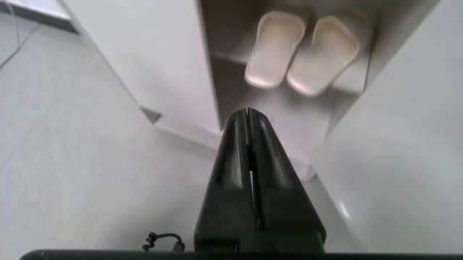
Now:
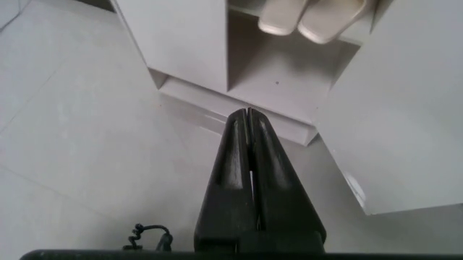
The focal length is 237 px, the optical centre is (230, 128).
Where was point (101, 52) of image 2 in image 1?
[97, 85]
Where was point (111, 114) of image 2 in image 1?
[105, 151]
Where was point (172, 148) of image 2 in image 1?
[166, 187]
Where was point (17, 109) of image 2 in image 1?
[12, 148]
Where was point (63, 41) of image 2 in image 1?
[60, 75]
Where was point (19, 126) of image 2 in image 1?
[14, 166]
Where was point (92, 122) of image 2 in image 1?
[86, 160]
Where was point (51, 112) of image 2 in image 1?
[45, 150]
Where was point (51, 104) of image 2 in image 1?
[46, 142]
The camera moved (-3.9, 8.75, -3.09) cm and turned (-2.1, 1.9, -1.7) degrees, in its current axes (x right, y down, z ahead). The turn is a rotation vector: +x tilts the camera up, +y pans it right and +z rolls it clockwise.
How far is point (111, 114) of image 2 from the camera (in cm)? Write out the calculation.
Match in image 1: (105, 151)
Lens distortion: small
With the camera's turn undone = (105, 151) rotated by (2.1, -1.9, 1.7) degrees = (95, 139)
Parallax in y = 139 - 114 = 25 px
Pixels from centre = 139 - 128 = 11 px
Depth = (focal length × move down - pixels from centre × move ahead) / parallax = (237 × 8.75 - 11 × (-3.09)) / 25 = (2073.75 - (-33.99)) / 25 = 2107.74 / 25 = 84.3 cm
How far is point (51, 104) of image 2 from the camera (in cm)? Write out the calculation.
Match in image 1: (46, 142)
Lens distortion: small
With the camera's turn undone = (46, 142) rotated by (2.1, -1.9, 1.7) degrees = (33, 128)
Parallax in y = 128 - 104 = 24 px
Pixels from centre = 128 - 128 = 0 px
Depth = (focal length × move down - pixels from centre × move ahead) / parallax = (237 × 8.75 - 0 × (-3.09)) / 24 = (2073.75 - 0) / 24 = 2073.75 / 24 = 86.4 cm
